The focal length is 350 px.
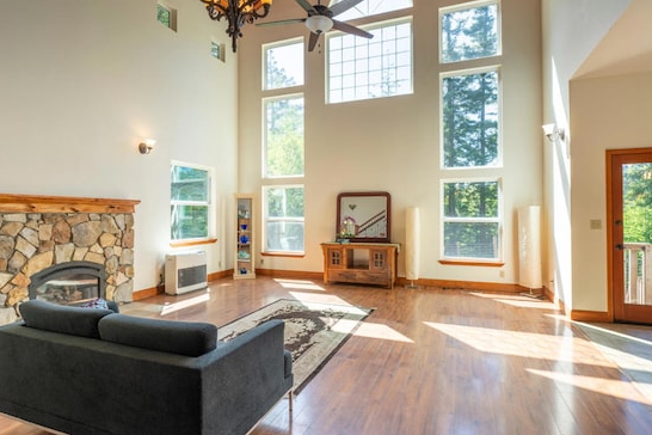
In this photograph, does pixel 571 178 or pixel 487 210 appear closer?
pixel 571 178

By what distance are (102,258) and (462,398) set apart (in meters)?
4.68

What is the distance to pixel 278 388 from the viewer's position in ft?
7.00

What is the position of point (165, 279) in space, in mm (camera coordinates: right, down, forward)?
(-2578, 985, 5669)

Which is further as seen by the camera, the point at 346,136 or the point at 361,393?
the point at 346,136

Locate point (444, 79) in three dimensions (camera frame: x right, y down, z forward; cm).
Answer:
(215, -250, 620)

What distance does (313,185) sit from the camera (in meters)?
7.02

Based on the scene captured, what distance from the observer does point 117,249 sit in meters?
4.99

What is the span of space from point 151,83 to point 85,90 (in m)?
1.11

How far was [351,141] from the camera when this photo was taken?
672 cm

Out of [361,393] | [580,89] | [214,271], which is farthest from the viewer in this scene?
[214,271]

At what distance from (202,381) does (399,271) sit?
5.23 metres

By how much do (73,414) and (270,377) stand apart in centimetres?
99

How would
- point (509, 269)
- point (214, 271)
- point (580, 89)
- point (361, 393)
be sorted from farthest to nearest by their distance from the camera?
point (214, 271) > point (509, 269) > point (580, 89) > point (361, 393)

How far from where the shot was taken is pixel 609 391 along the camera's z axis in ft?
8.43

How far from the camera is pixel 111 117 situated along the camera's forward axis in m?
4.90

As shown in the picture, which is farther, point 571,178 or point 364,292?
point 364,292

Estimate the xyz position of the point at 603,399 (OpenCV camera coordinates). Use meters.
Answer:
(1.96, 1.29, 2.45)

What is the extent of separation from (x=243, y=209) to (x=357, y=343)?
425 centimetres

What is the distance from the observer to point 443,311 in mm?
4697

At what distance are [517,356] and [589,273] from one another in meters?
1.82

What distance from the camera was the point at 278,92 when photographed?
23.8 ft

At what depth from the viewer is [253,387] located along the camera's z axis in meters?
1.87
